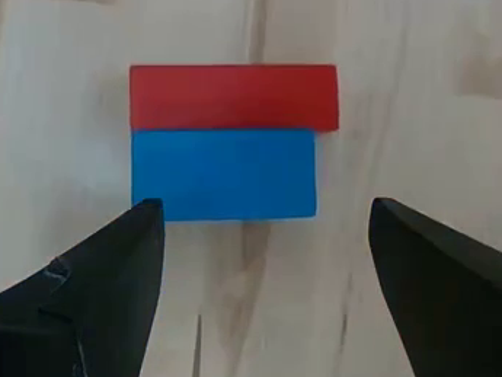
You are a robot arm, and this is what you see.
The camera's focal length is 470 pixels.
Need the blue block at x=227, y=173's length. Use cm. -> 5.9 cm.
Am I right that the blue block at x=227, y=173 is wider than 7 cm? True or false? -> false
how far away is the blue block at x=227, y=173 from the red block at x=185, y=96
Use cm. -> It comes to 3.2 cm.
